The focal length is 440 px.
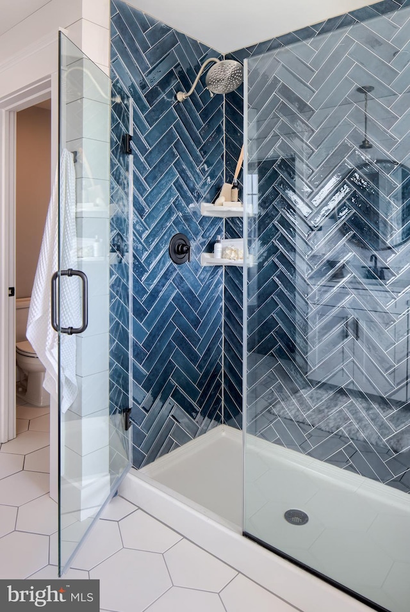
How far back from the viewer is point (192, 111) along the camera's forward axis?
272 centimetres

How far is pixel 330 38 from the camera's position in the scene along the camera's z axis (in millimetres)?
1656

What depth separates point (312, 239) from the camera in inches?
70.8

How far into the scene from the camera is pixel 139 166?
7.94ft

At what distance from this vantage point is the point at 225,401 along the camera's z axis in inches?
124

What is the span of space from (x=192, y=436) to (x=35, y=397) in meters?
1.58

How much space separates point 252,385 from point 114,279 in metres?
0.88

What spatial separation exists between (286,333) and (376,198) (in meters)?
0.65

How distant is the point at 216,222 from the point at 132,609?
2219mm

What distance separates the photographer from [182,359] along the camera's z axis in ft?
9.16

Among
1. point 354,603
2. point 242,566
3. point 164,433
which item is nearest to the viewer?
point 354,603

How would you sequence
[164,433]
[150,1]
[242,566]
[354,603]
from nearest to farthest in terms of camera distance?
1. [354,603]
2. [242,566]
3. [150,1]
4. [164,433]

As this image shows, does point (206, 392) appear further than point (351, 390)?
Yes

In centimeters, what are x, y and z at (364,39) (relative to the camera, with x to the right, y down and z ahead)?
(58, -97, 158)

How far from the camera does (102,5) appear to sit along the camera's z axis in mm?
2139

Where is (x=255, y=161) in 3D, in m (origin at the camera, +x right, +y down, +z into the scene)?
(0.22, -0.62, 1.85)

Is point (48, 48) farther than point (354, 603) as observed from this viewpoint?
Yes

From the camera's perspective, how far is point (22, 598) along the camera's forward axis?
5.51 feet

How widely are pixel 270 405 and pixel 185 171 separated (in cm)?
155

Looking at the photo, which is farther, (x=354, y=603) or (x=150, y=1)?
(x=150, y=1)

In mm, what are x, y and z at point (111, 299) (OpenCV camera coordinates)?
(-473, -34, 2209)

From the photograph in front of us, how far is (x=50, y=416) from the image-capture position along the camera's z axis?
2.31 meters

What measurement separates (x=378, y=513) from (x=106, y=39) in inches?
98.1
